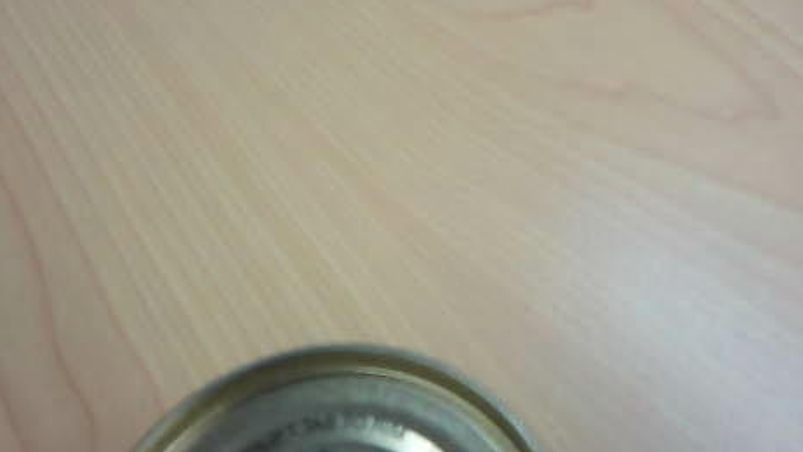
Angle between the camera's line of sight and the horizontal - 52 deg
